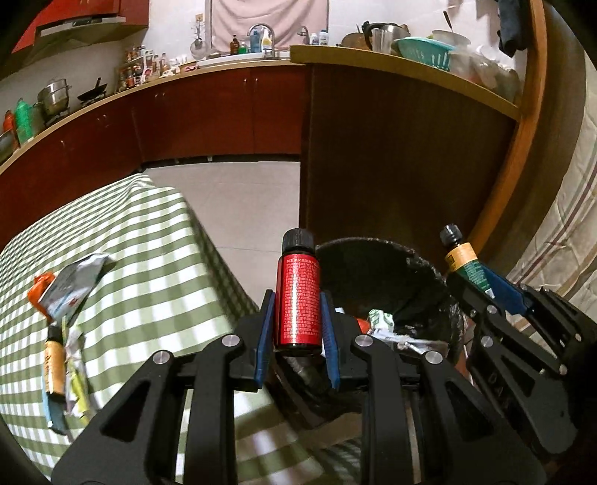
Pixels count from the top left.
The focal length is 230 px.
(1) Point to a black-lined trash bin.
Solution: (421, 269)
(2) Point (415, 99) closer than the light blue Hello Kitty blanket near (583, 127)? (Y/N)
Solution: I don't see a light blue Hello Kitty blanket.
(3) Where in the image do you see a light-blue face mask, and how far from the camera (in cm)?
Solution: This image doesn't seem to have a light-blue face mask in it.
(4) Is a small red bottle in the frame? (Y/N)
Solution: Y
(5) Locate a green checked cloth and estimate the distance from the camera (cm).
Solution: (149, 238), 21 centimeters
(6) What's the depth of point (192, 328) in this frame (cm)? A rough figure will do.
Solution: The range from the camera to point (192, 328) is 14 centimeters.
